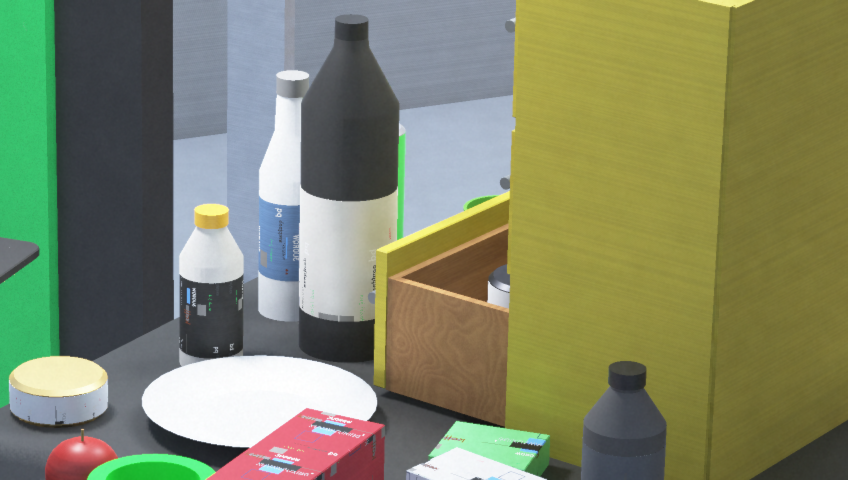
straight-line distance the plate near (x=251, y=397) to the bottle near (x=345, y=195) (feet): 0.7
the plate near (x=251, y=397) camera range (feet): 9.8
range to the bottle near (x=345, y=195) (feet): 9.9
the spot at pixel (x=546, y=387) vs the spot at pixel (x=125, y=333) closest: spot at pixel (x=546, y=387)
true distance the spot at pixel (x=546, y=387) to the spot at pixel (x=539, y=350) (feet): 0.1
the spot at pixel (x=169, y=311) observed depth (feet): 14.0
